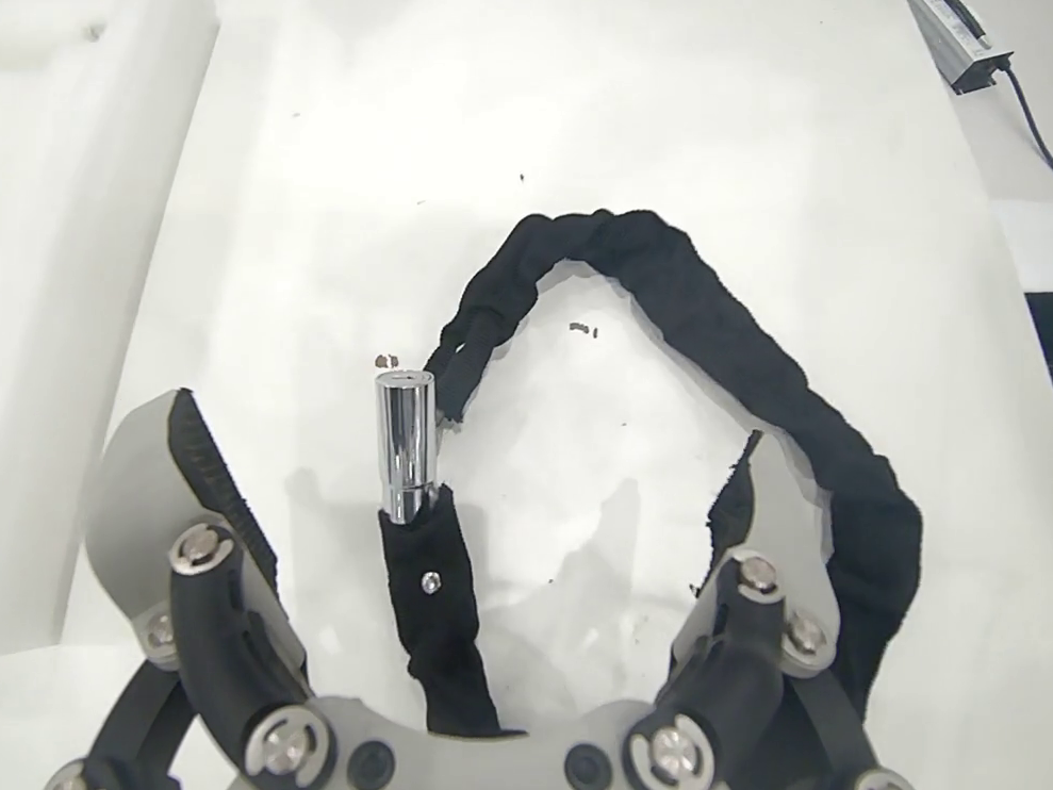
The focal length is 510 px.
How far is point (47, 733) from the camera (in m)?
0.167
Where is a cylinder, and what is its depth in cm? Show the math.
Location: (407, 394)
Edges: (405, 370), (410, 521)
Size in the image = √((410 − 405)² + (521 − 370)²) = 151 px
Actual size ≈ 4.8 cm
Depth = focal length × actual size / size in the image = 510 × 4.8 / 151 = 16.2 cm
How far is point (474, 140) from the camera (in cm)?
23.5
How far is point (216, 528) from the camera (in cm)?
8.9
